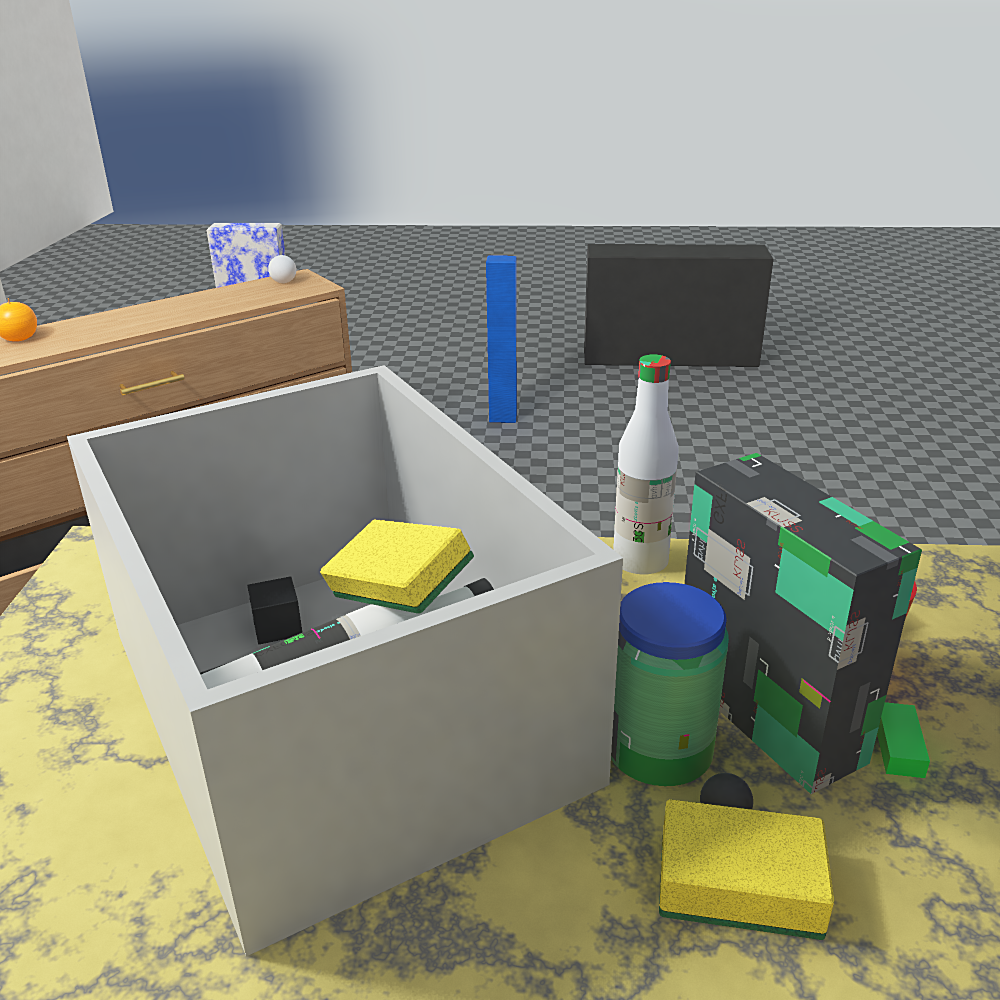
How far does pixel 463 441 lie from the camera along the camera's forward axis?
2.752 feet

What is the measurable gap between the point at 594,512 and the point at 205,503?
186.3 centimetres

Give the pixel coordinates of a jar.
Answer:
(668, 683)

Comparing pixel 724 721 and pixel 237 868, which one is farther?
pixel 724 721

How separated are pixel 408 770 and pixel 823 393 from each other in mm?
2992

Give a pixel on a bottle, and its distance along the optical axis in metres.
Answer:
[647, 474], 0.988 metres

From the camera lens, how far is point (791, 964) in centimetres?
65.8

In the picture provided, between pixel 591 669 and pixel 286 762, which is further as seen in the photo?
pixel 591 669

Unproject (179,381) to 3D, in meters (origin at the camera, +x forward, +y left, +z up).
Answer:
(1.881, 0.610, 0.225)

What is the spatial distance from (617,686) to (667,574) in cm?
30.0

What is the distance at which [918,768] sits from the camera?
0.794 metres

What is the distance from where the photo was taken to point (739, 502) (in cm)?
76.7

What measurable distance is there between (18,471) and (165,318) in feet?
1.274

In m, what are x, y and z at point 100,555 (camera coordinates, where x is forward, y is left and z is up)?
(0.890, 0.360, -0.050)

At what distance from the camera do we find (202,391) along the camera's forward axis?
1917 mm

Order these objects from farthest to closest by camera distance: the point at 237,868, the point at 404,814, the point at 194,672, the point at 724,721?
the point at 724,721, the point at 404,814, the point at 237,868, the point at 194,672

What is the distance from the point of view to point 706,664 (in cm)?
73.0

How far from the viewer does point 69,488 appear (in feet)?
6.029

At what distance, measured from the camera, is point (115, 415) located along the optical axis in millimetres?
1833
